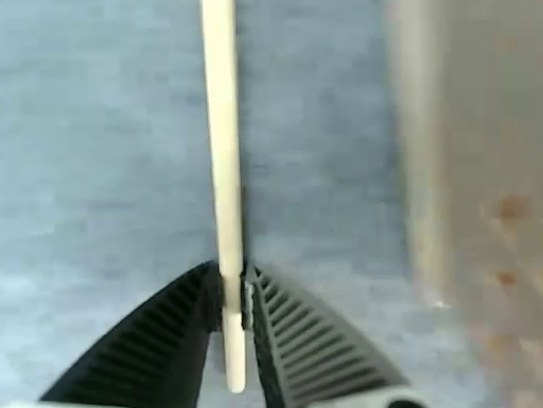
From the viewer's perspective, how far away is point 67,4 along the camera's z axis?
0.078m

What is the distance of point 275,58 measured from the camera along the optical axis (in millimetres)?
86

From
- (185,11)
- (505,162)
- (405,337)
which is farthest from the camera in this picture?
(405,337)

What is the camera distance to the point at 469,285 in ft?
0.410

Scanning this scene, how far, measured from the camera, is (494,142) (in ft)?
0.331

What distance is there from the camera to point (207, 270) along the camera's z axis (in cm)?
11.5

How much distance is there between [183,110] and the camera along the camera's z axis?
90mm

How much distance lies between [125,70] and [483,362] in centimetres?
13.0

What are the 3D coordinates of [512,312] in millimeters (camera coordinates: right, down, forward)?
(66, 30, 132)

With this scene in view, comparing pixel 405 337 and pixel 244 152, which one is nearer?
pixel 244 152

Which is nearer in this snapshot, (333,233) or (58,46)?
(58,46)

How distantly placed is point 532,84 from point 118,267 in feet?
0.323

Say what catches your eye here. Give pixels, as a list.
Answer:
- single chopstick [219,109]

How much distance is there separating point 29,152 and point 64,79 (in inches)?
0.73

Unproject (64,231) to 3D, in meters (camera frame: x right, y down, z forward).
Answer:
(-0.047, 0.006, 0.105)

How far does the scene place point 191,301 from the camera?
0.108 m

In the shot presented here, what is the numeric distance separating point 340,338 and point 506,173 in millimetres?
52

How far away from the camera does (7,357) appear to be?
0.129m
